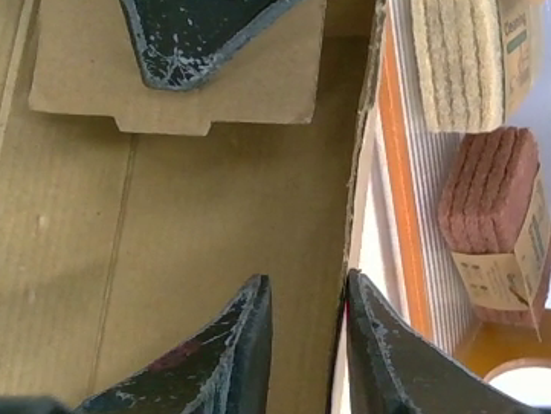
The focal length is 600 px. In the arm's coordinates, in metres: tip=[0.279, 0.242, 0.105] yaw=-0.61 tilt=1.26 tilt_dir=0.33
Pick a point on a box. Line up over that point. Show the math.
Box: pixel (480, 16)
Going straight down, the gripper lands at: (63, 266)
Error right in the image ≈ 0.243 m
Error up in the image ≈ 0.139 m
Image right, in the arm's axes = (cos(yaw), sin(yaw)) = (cos(-0.61), sin(-0.61)) = (0.820, -0.573)
Image up, in the arm's axes = (-sin(yaw), cos(yaw)) = (0.573, 0.820)
Move = error right × image right + error up × image up = 0.243 × (0.820, -0.573) + 0.139 × (0.573, 0.820) = (0.279, -0.025) m
New position = tip + move = (0.279, 0.242) + (0.279, -0.025) = (0.558, 0.217) m
Distance to move = √(0.279² + (-0.025)²) = 0.280 m
Lined up to begin with (within 0.02 m)? 0.280 ≥ 0.02, so no
